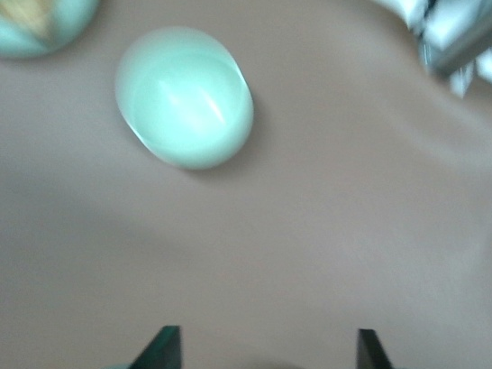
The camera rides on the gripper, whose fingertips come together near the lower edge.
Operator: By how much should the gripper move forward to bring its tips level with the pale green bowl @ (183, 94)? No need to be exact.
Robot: about 27 centimeters
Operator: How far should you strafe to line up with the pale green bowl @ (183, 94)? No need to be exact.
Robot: 12 centimeters left
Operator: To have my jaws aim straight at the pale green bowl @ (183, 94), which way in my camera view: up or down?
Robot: up
